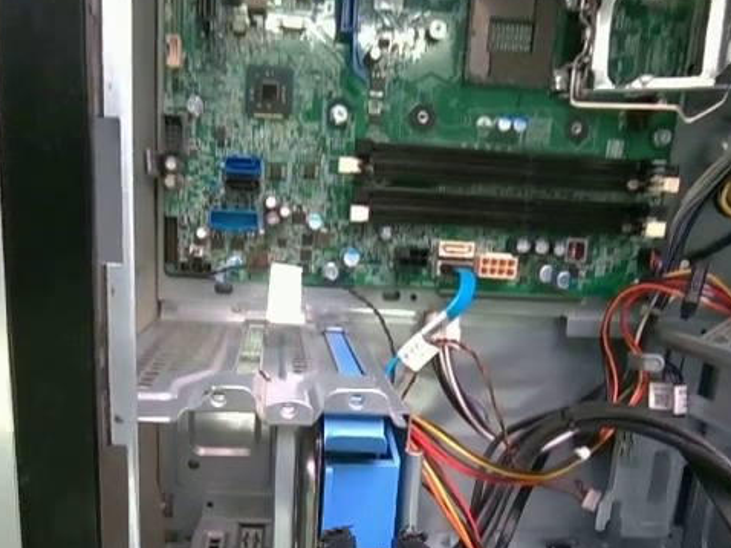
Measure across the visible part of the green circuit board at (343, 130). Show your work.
Actual size: about 24.7 cm
Edge pixels: (161, 130), (672, 130)
Size in the image = 672 - 161 = 511 px
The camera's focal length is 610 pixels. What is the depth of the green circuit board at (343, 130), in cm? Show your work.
Distance from the camera = focal length * actual size / size in the image = 610 * 24.7 / 511 = 29.5 cm
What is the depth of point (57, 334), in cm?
13.9
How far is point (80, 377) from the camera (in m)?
0.141
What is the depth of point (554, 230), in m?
0.301
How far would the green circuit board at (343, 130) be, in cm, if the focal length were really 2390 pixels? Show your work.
Distance from the camera = focal length * actual size / size in the image = 2390 * 24.7 / 511 = 115.5 cm
